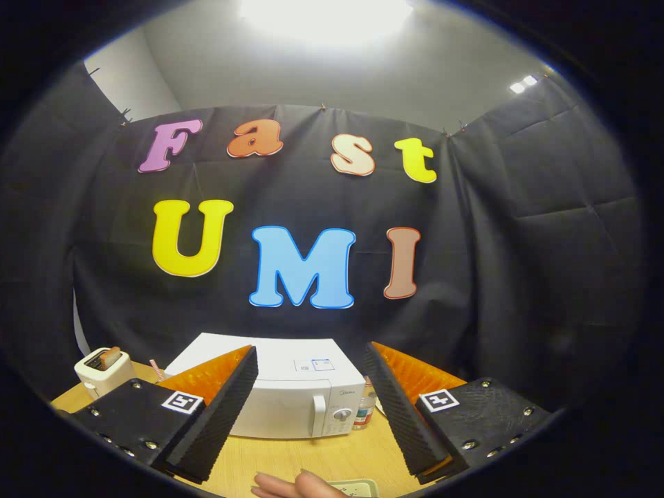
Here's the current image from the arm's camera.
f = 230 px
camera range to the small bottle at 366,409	378mm.
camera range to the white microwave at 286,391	329mm.
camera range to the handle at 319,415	336mm.
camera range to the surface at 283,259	687mm.
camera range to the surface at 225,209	680mm.
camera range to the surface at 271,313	662mm.
